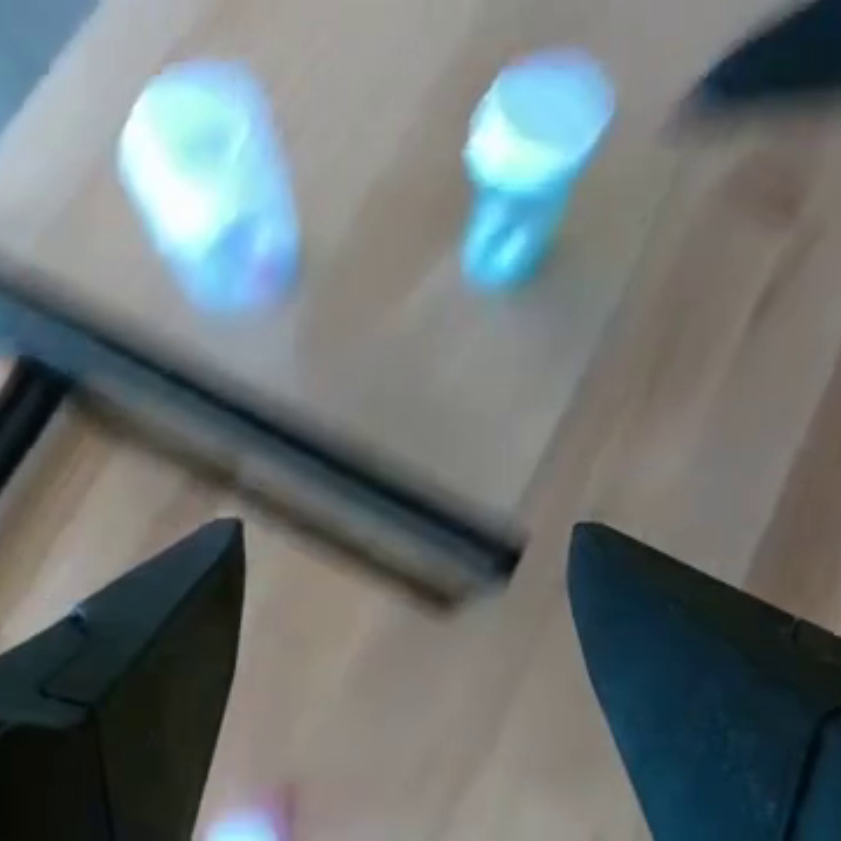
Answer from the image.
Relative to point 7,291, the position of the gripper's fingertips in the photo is lower.
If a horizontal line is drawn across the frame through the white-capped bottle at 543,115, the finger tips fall below it.
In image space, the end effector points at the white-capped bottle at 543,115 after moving up.
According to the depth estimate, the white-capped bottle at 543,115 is 6 in from the camera.
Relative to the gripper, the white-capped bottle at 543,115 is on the right.
